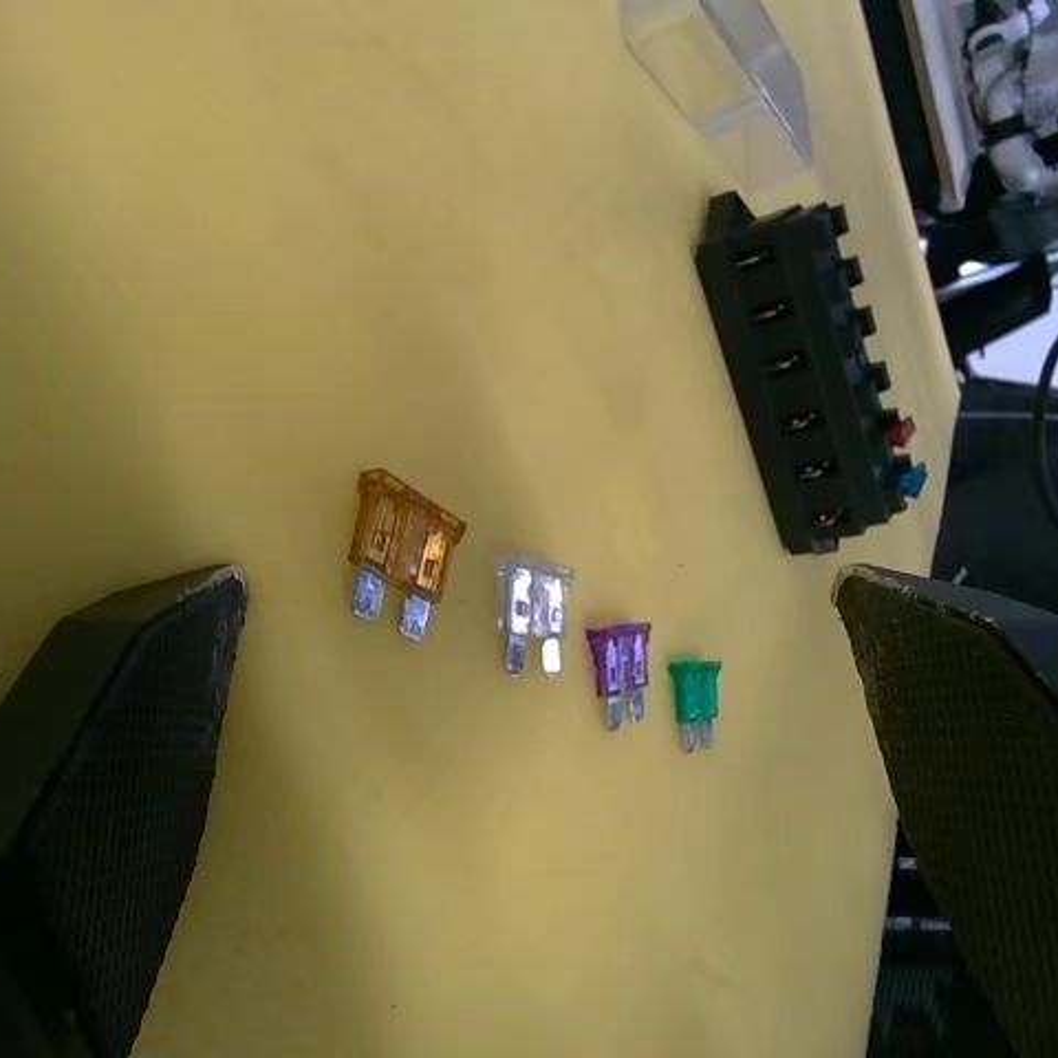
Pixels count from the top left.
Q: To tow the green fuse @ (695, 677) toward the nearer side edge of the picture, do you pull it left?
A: no
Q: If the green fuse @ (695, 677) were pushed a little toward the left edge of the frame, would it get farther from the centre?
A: no
